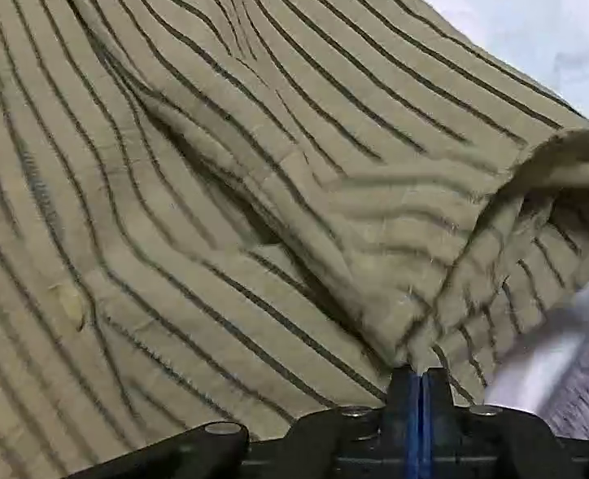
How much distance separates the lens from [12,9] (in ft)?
0.68

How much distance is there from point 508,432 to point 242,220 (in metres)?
0.12

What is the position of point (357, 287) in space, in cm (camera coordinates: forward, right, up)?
(17.3, 1.8, -1.4)

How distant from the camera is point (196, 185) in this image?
201 mm

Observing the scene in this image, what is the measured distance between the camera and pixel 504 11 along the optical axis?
0.29 meters

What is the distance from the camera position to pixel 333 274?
176 mm

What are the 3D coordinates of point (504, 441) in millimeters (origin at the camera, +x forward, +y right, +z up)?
(89, 33, -33)

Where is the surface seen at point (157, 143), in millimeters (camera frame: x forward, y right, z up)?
(204, -48, 32)

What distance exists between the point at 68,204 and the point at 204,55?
0.243 feet

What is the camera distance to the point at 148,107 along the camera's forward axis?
205 millimetres

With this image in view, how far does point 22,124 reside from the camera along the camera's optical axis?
0.620 feet

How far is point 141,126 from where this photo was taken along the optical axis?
0.667ft

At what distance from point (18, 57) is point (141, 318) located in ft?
0.36

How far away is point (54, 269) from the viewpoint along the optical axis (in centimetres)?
17.4

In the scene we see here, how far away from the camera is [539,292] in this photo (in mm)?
188
